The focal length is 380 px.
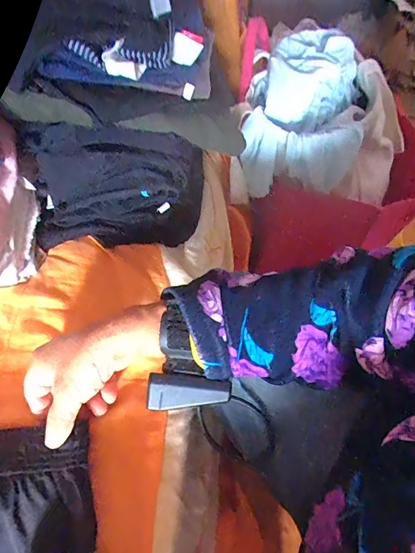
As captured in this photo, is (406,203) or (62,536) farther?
(406,203)

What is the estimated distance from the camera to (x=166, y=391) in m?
0.313

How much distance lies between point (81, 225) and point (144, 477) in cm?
29.0

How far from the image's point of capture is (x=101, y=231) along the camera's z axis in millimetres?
471

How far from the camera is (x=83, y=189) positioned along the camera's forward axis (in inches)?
17.29

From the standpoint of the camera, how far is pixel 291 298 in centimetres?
28.9

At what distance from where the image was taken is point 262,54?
563 millimetres

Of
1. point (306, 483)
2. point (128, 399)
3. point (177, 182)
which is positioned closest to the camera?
point (306, 483)

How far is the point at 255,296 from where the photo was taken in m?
0.298

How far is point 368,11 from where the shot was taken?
45.33 inches

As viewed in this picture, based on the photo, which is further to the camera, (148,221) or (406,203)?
(406,203)

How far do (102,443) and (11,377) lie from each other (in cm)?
11.9

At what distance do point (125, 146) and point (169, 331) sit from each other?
0.687 ft

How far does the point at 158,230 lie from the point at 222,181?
0.538 feet

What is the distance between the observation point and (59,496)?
31.3 centimetres

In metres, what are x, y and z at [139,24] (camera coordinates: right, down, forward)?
(-0.061, -0.224, 0.338)

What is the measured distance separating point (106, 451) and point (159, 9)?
40.2 centimetres

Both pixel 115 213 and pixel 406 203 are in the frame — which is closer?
pixel 115 213

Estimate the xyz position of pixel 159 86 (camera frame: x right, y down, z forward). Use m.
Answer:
(-0.047, -0.186, 0.373)

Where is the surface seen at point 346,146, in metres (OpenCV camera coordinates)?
(0.178, -0.167, 0.487)

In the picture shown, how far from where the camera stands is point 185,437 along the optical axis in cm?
36.2

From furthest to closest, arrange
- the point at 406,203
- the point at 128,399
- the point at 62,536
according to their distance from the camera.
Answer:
the point at 406,203
the point at 128,399
the point at 62,536

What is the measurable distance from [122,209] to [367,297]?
0.299m
